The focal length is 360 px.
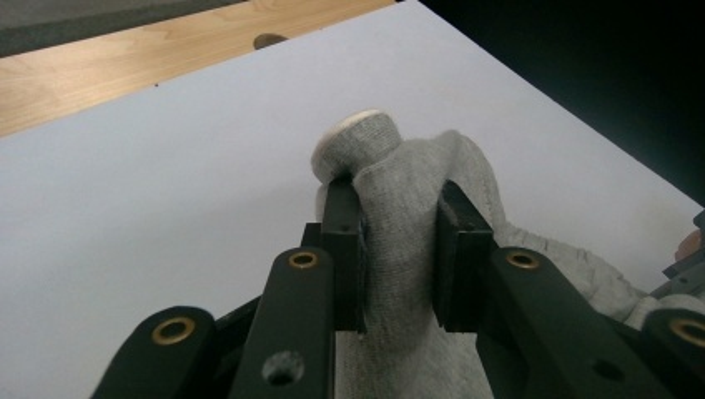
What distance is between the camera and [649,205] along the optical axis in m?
0.409

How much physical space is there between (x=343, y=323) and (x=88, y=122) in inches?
11.05

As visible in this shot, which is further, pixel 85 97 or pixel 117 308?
pixel 85 97

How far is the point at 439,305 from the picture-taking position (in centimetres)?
8.8

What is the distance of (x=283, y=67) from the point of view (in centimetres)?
36.2

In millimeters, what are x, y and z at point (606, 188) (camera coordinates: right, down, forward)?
(285, -12, 403)

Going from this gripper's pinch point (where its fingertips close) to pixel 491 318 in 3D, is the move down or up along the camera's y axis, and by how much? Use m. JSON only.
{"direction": "down", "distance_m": 0.023}

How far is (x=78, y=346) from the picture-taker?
0.191 m

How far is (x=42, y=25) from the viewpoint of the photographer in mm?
1209

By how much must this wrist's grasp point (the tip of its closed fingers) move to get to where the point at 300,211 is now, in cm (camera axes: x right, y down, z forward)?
(-5.0, 0.7, 16.4)

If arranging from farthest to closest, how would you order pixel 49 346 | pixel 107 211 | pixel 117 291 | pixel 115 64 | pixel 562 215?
pixel 562 215
pixel 115 64
pixel 107 211
pixel 117 291
pixel 49 346

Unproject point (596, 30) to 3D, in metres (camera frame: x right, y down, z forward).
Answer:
(0.431, -0.300, 0.634)

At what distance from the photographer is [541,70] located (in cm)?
73.4

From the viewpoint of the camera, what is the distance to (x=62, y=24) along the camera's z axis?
4.060ft

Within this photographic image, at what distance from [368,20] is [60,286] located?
0.420 meters

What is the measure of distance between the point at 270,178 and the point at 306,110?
8.8 cm

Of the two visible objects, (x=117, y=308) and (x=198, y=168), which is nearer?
(x=117, y=308)

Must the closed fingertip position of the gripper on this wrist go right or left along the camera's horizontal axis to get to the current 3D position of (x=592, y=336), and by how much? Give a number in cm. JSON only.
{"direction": "right", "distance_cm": 2.6}

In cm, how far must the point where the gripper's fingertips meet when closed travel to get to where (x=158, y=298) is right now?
17.2

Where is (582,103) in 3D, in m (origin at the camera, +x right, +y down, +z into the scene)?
(0.442, -0.184, 0.688)

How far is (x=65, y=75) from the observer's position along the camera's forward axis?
307 mm

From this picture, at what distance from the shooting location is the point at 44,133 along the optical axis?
0.251 metres

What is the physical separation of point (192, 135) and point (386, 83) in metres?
0.211

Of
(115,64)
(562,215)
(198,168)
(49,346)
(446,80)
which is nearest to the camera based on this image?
(49,346)

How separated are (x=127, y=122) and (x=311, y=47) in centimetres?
20.4

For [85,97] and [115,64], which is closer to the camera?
[85,97]

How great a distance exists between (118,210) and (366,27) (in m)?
0.350
